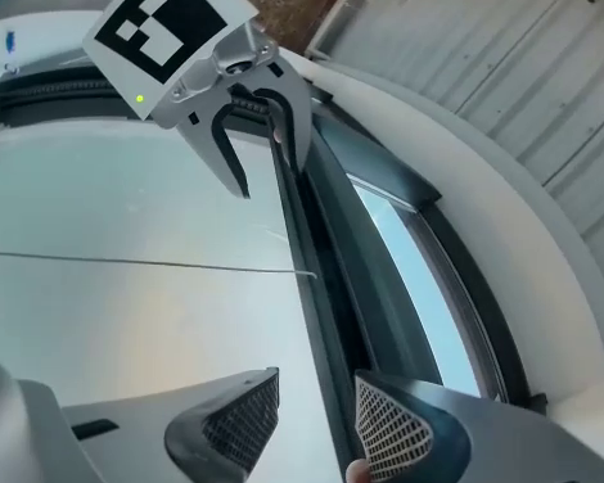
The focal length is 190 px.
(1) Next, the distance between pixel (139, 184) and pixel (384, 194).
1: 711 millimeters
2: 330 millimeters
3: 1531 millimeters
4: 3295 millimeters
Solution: 1
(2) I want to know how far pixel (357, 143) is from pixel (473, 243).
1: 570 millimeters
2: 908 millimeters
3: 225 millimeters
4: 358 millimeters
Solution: 1
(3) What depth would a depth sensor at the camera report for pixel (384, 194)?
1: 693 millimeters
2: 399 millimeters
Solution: 1
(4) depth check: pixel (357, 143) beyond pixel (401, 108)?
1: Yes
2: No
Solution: 2
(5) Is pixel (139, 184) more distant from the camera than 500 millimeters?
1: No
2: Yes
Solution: 1
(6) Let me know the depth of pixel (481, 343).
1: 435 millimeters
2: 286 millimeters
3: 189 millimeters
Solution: 1
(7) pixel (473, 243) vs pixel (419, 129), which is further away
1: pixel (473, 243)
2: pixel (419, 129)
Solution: 2
